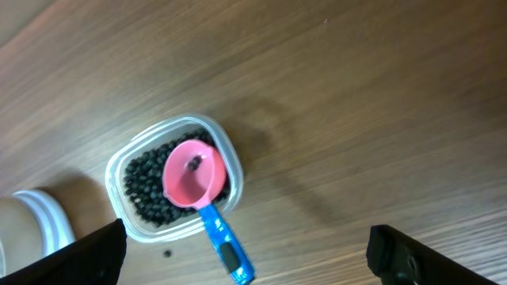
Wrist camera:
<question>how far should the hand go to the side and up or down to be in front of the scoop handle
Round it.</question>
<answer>left 2 centimetres / down 11 centimetres</answer>
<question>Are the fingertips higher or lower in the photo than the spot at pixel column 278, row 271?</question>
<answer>higher</answer>
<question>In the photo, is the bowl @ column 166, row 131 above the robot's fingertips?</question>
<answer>yes</answer>
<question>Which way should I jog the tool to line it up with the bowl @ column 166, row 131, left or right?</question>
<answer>left</answer>
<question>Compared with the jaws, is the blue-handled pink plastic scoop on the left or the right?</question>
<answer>left</answer>
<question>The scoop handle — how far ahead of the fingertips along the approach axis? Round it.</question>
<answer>about 10 centimetres</answer>
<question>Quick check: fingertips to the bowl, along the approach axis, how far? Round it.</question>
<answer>about 19 centimetres</answer>
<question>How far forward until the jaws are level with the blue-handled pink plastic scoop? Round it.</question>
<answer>about 18 centimetres</answer>
